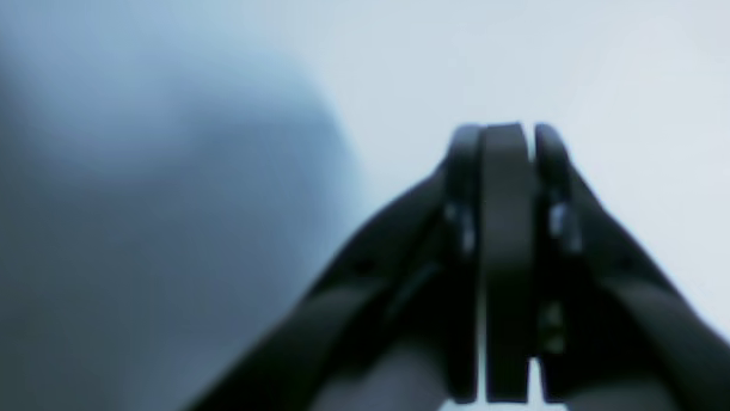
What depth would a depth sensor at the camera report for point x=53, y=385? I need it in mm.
approx. 211 mm
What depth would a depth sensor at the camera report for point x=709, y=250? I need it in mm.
approx. 157 mm
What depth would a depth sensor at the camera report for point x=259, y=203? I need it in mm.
approx. 196 mm
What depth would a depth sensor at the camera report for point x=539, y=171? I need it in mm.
approx. 97 mm
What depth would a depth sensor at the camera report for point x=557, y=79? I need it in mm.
approx. 173 mm
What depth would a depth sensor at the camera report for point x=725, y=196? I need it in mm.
approx. 157 mm
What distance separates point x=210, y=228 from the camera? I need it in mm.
approx. 200 mm
